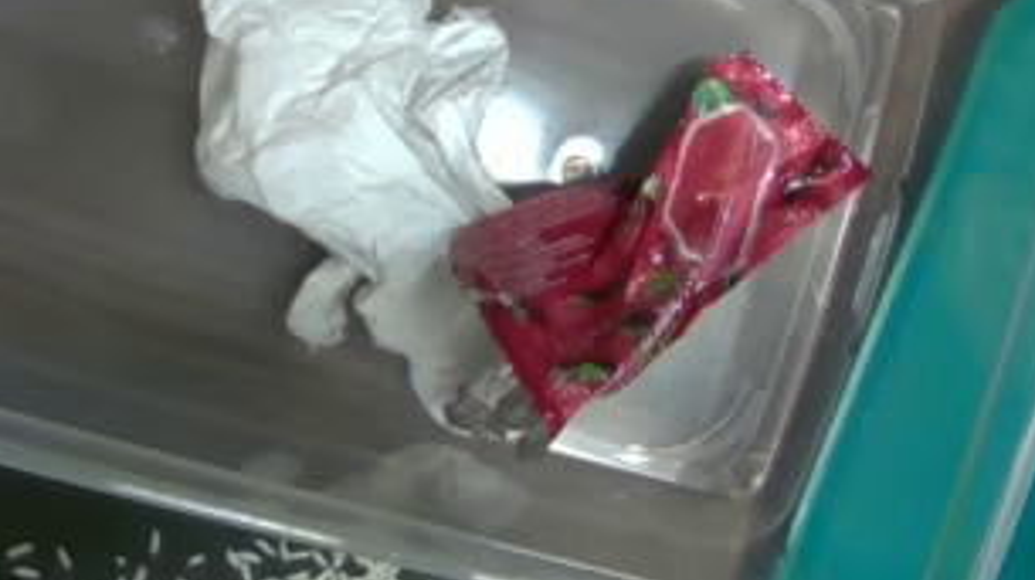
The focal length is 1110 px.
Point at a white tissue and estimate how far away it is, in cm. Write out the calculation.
Position in the image: (344, 93)
Endpoints: (198, 164), (480, 119)
Size in the image = sqrt((480 - 198)^2 + (164 - 119)^2) = 286 px
Actual size: about 7.1 cm
Depth = focal length * actual size / size in the image = 1110 * 7.1 / 286 = 27.6 cm
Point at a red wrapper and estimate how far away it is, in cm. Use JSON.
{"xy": [602, 262], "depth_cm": 29.2}
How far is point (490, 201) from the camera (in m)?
0.285
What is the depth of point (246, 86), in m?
0.261
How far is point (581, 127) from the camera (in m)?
0.328
